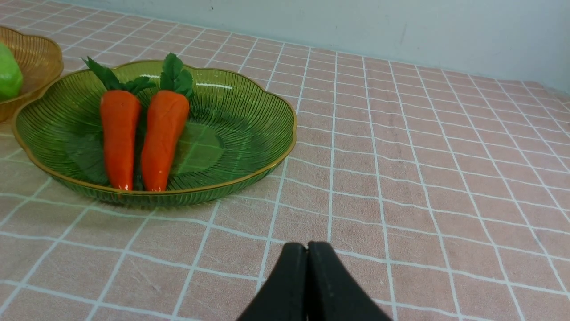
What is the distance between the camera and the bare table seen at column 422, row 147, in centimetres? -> 48.9 cm
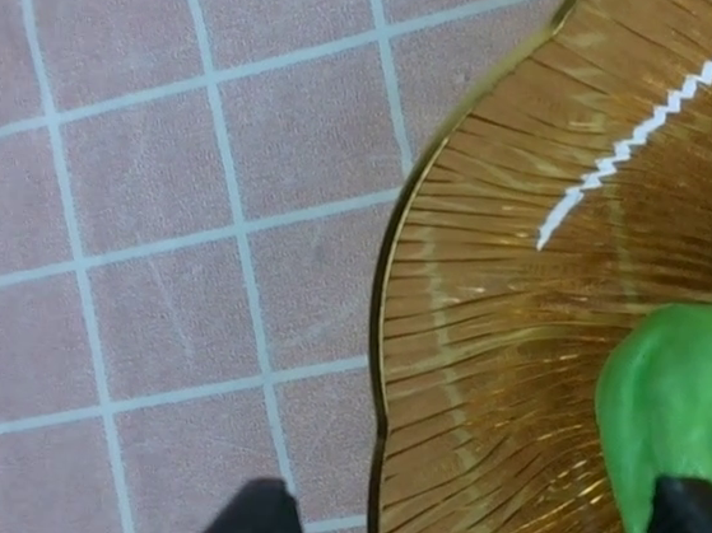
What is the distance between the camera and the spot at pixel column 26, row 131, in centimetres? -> 32.1 cm
